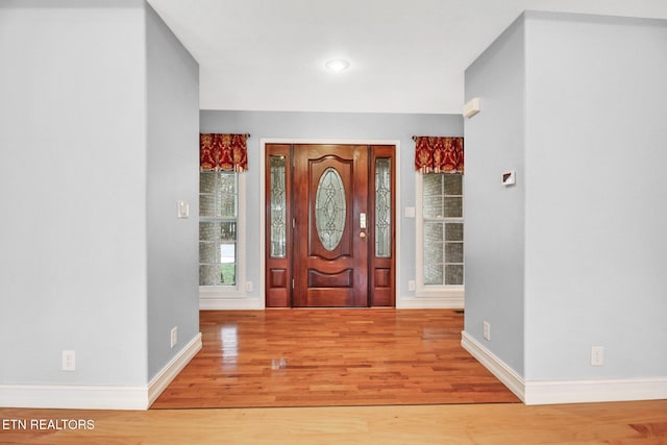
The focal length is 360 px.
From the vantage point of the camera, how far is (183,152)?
275 cm

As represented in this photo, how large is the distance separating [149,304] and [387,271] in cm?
299

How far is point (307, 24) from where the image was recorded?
242cm

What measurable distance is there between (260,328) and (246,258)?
101cm

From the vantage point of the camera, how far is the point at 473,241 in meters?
2.94

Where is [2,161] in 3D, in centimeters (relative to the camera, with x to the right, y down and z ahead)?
(-196, -36, 212)

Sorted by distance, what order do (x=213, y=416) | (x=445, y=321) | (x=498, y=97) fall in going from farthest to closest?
1. (x=445, y=321)
2. (x=498, y=97)
3. (x=213, y=416)

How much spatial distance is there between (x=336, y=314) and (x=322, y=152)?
1.99m

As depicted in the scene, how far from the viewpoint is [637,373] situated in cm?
229

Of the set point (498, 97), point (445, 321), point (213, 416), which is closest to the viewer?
point (213, 416)

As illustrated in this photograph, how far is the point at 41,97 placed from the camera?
2115mm

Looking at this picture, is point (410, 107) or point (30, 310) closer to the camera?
point (30, 310)

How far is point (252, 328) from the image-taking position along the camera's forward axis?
3.72m

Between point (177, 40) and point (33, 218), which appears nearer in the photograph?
point (33, 218)

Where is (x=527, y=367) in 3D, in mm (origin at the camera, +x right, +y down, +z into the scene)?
(1212, 904, 2230)

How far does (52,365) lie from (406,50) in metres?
3.20

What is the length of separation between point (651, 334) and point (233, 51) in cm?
353

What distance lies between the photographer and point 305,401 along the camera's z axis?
2230 millimetres

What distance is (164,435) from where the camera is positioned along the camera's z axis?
1.89 meters

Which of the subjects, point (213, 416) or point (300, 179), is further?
point (300, 179)

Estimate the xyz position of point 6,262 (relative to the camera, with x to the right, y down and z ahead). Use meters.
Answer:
(-1.94, 0.23, 2.12)

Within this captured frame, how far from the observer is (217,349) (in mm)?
3129

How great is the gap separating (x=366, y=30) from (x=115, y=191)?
1.95m
